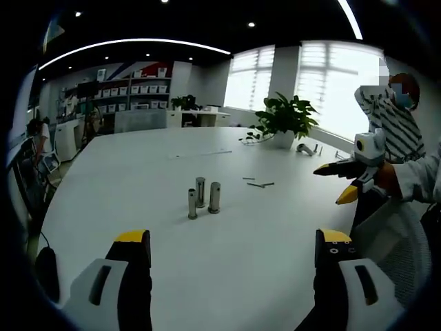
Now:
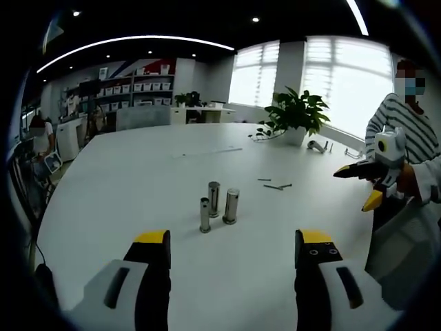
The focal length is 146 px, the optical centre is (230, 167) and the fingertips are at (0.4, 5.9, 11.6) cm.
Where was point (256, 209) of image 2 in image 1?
[239, 202]
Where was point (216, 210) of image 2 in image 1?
[203, 202]
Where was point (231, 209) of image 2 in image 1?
[214, 200]
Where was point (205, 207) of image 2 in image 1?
[192, 196]
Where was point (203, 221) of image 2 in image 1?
[190, 209]
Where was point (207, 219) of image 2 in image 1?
[194, 208]
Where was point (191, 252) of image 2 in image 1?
[179, 234]
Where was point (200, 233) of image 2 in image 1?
[188, 219]
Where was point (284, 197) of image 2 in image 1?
[266, 194]
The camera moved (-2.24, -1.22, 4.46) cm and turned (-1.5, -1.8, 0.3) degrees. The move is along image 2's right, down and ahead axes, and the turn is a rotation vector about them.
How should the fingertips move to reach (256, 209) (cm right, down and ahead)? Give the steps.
Same point in image 1: (239, 202)
Lens distortion: too large to triangulate
Depth: about 28.5 cm
Right of the camera: about 5.2 cm
Down from the camera: about 8.4 cm
Offset = (right, down, depth) - fingertips = (5.2, 8.4, 28.5) - (0.4, 5.9, 11.6) = (4.8, 2.5, 16.9) cm
Between the fingers? no
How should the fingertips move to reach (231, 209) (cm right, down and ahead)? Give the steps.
Same point in image 1: (214, 200)
Lens distortion: small
With the camera's turn undone = (214, 200) rotated by (1.5, 1.8, -0.3) degrees = (219, 196)
Disparity in y = 196 - 209 = -13 px
Pixels from centre = 196 - 167 = 29 px
Depth = (focal length * move down - pixels from centre * move ahead) / disparity = (146 * (-1.22) - 29 * 4.46) / (-13) = (-178.12 - 129.34) / (-13) = -307.46 / (-13) = 23.7 cm
Right of the camera = (x - centre x) * depth / focal length = (231 - 230) * 23.7 / 146 = 0.2 cm
Down from the camera = (y - centre y) * depth / focal length = (209 - 167) * 23.7 / 146 = 6.8 cm
Offset = (right, down, depth) - fingertips = (0.2, 6.8, 23.7) - (0.4, 5.9, 11.6) = (-0.2, 0.9, 12.1) cm
Between the fingers? no
